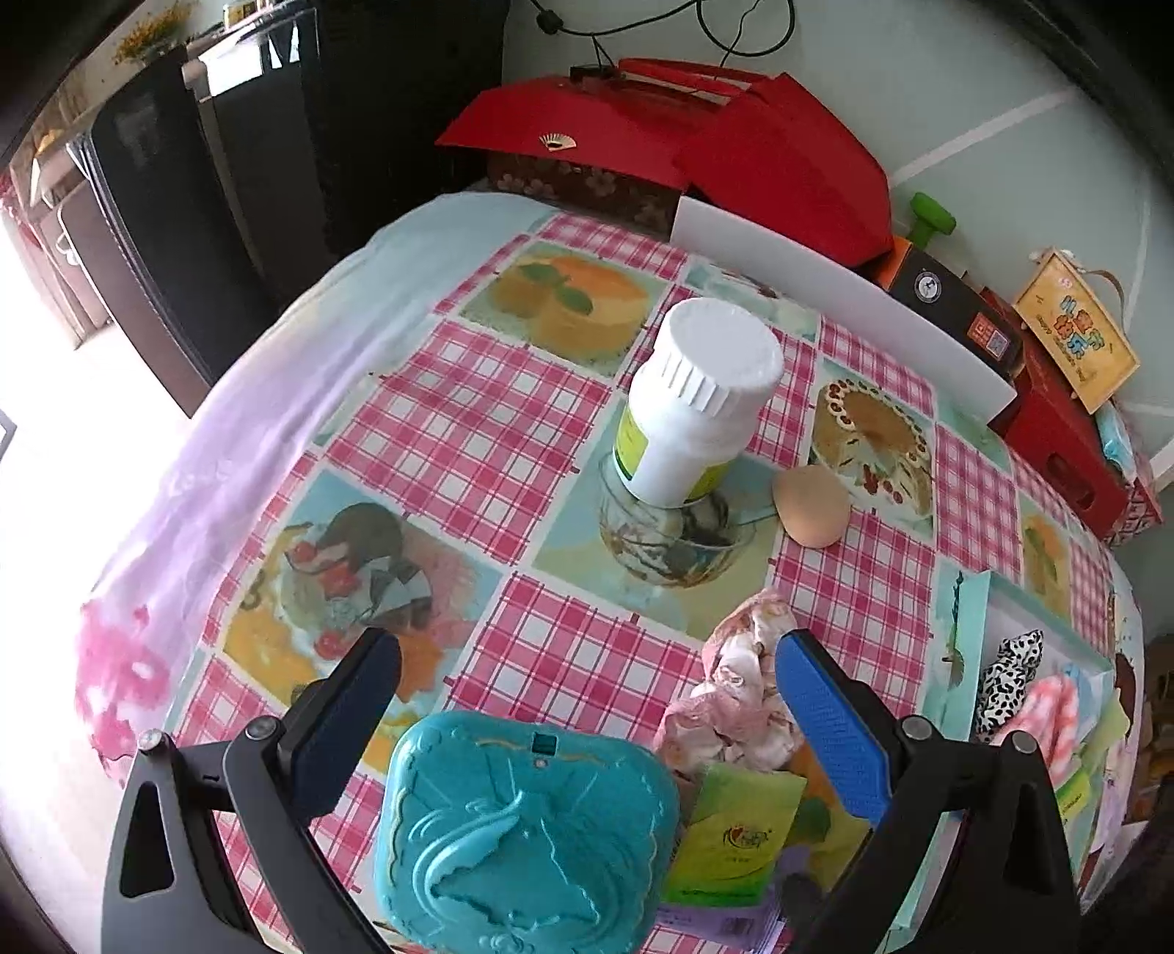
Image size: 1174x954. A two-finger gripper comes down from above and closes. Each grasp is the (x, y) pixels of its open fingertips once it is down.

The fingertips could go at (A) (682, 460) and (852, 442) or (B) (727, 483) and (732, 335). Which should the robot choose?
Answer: B

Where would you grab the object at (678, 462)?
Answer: [[621, 354], [777, 434]]

